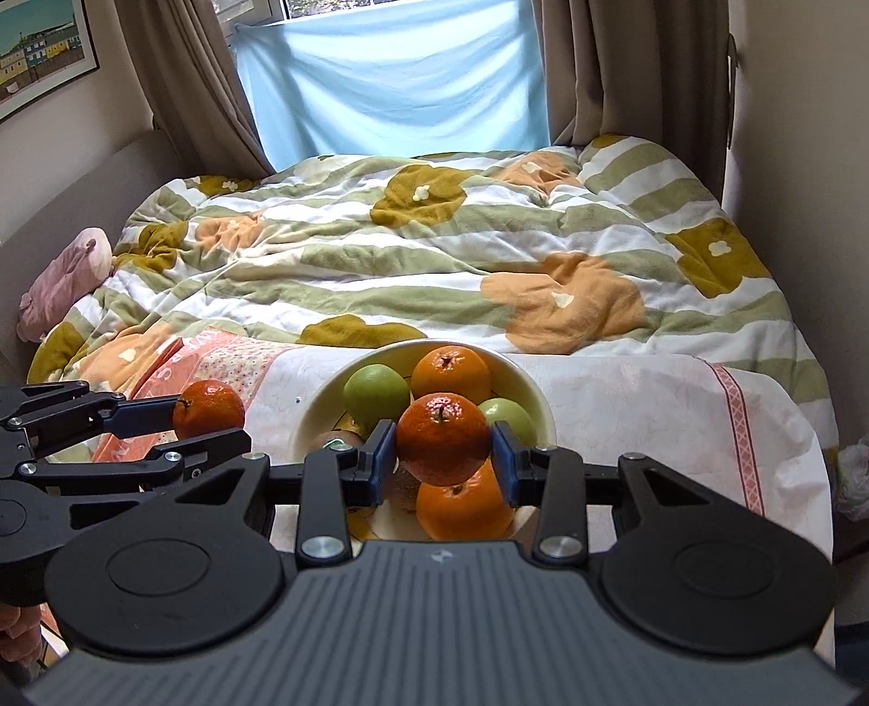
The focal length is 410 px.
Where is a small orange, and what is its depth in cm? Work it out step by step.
Location: (451, 369)
Opposite edges: (414, 369), (490, 377)
Apparent size = sqrt((490 - 414)^2 + (377 - 369)^2) = 76 px
True size ≈ 6.0 cm
Distance = focal length * true size / apparent size = 410 * 6.0 / 76 = 32.4 cm
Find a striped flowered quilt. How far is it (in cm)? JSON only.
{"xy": [602, 249], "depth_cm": 72.2}
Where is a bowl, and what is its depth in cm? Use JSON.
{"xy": [324, 415], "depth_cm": 32.6}
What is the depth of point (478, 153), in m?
1.206
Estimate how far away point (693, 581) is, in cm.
4.2
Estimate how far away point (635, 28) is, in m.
0.770
